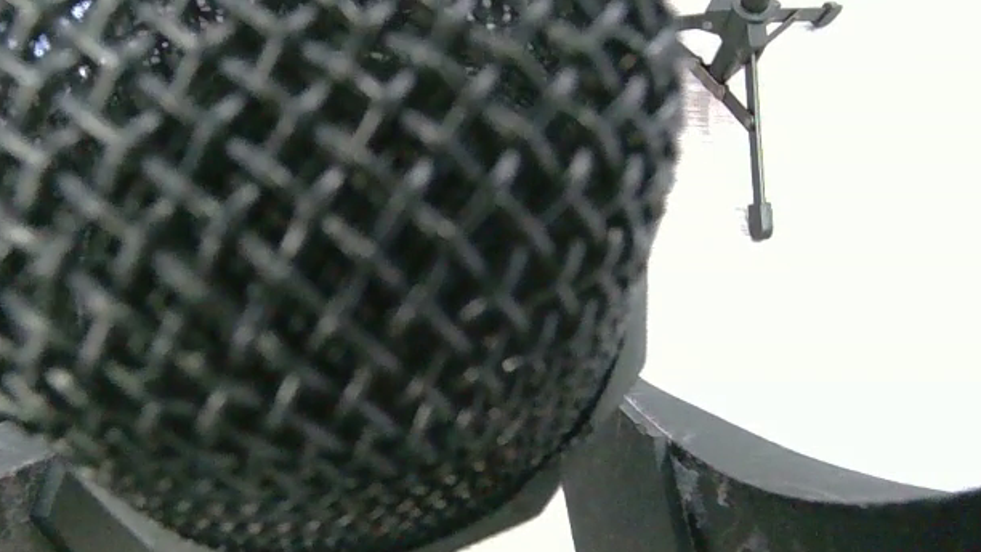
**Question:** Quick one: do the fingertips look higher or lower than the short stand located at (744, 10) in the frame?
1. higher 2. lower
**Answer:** 2.

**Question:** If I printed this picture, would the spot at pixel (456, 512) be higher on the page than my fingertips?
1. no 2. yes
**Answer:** 1.

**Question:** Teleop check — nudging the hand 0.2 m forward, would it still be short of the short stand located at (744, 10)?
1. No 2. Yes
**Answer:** 2.

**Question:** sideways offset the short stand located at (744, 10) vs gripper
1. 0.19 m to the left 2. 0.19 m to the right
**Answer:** 2.

